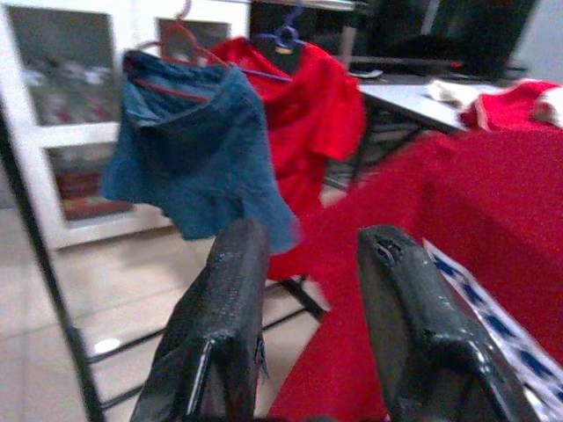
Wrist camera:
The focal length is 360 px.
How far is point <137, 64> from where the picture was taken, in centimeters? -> 67.5
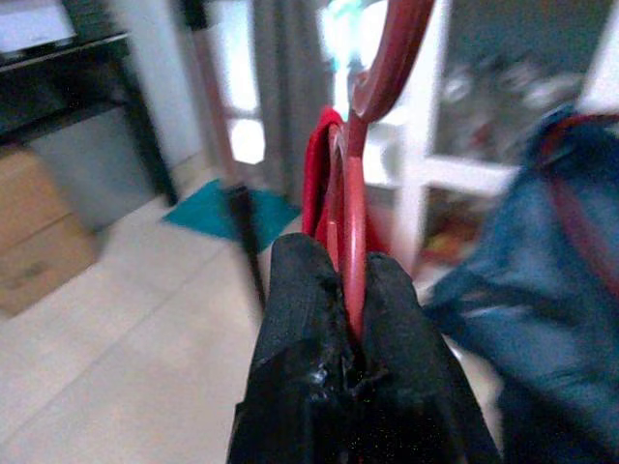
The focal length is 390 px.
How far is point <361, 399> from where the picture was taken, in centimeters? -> 6.0
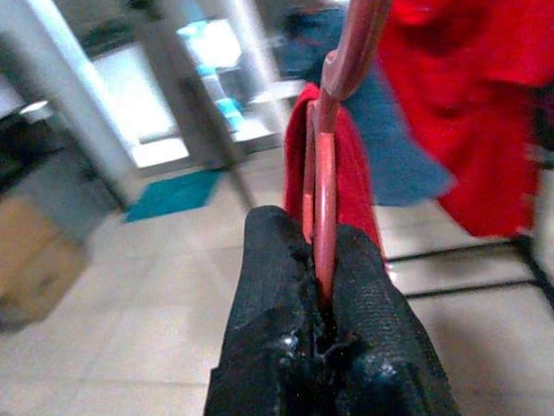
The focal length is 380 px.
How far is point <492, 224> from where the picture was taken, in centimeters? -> 86.2
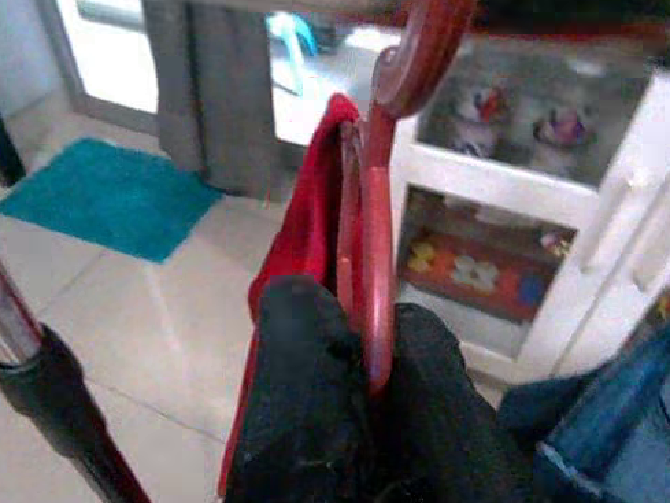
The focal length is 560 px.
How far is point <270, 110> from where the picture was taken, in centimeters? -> 116.3
